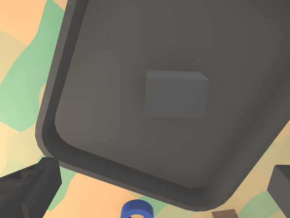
The roll of tape at (136, 209) lies to the gripper's left.
The camera is separated from the tray at (112, 94) by 263 mm.
To be in line with the tray at (112, 94), the fingertips should slide 54 mm left.
